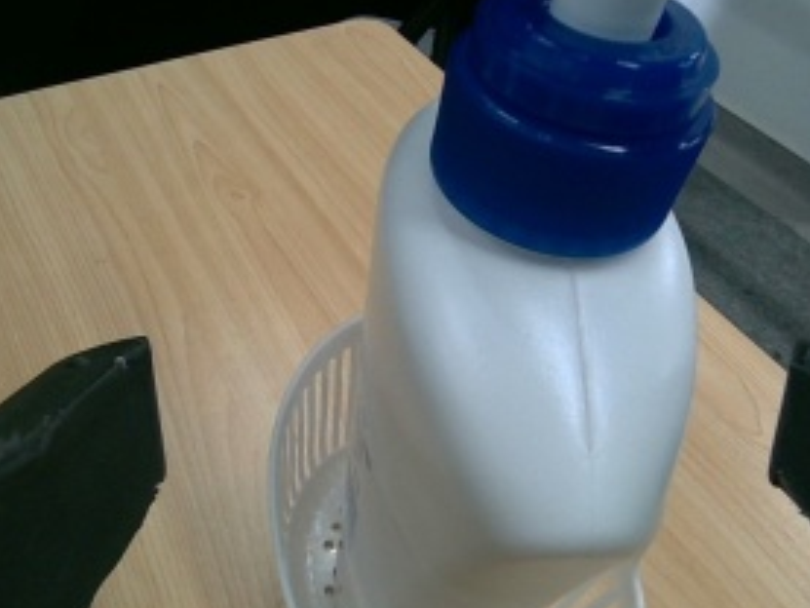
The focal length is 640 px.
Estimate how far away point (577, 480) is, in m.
0.08
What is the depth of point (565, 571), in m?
0.09
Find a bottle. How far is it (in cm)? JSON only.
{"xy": [521, 352], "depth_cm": 8.4}
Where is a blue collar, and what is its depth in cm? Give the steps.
Position in the image: (571, 109)
Endpoints: (445, 87), (697, 149)
Span in the image = √((697 - 445)² + (149 - 87)²) = 260 px
Actual span ≈ 3.3 cm
Depth = focal length · actual span / span in the image = 640 · 3.3 / 260 = 8.1 cm
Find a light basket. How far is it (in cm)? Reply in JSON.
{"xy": [323, 553], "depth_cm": 25.9}
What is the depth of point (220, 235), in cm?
37.1
